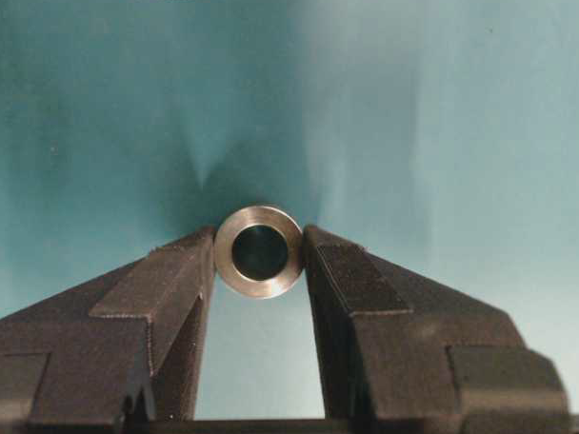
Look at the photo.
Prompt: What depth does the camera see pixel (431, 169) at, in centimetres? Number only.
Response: 15.9

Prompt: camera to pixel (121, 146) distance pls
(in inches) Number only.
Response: 6.0

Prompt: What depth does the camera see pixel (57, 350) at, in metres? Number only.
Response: 0.076

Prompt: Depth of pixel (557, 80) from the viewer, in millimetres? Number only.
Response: 156

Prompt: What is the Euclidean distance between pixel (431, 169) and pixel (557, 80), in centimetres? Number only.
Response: 3.9

